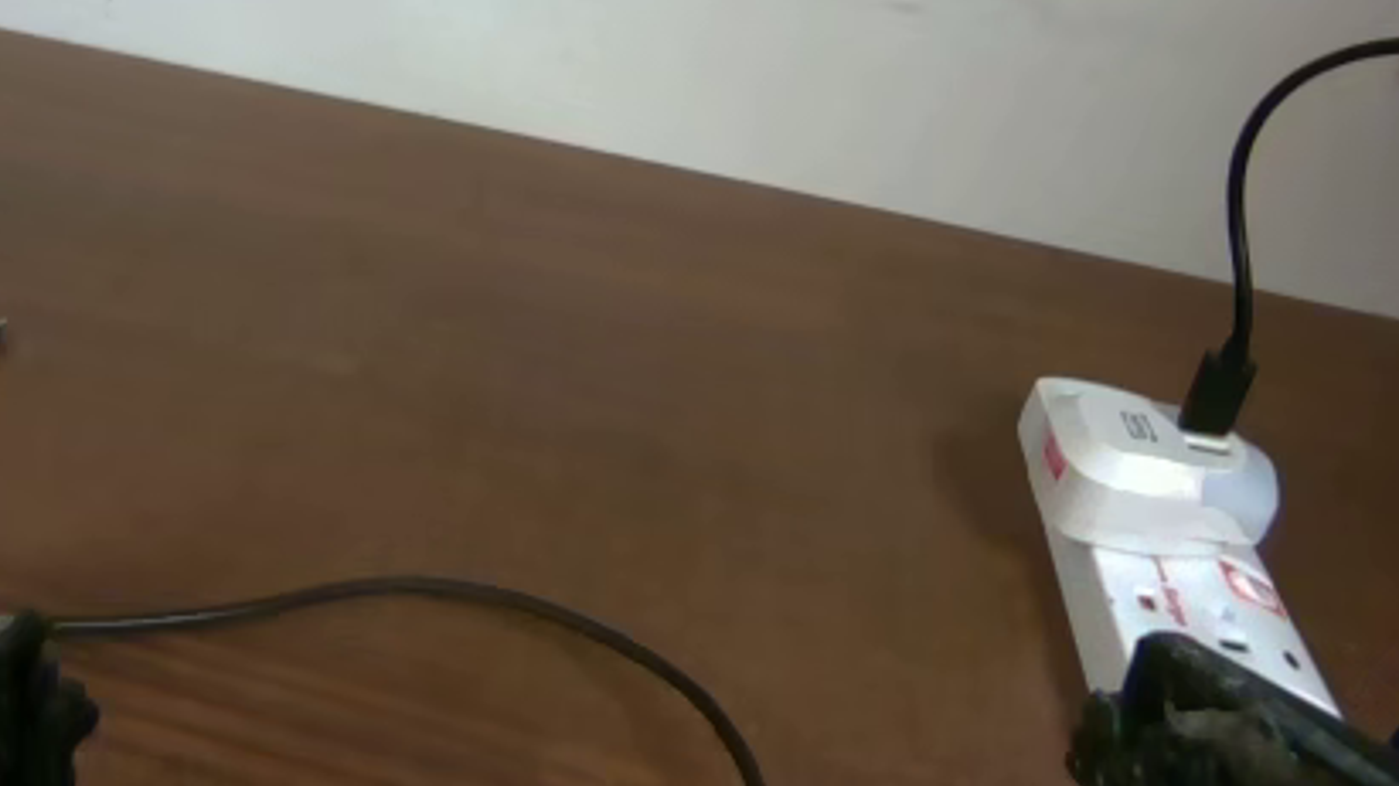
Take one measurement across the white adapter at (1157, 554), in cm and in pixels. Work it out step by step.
Real size: about 6.5 cm
Opposite edges: (1058, 580), (1266, 526)
Size in pixels = sqrt((1266 - 1058)^2 + (580 - 526)^2) = 215 px
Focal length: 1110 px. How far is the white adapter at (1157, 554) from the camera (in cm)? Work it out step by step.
Distance = focal length * real size / size in pixels = 1110 * 6.5 / 215 = 33.6 cm
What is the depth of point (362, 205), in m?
0.531
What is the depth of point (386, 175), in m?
0.566
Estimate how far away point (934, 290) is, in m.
0.551
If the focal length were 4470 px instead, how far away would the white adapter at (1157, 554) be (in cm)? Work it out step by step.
Distance = focal length * real size / size in pixels = 4470 * 6.5 / 215 = 135.1 cm
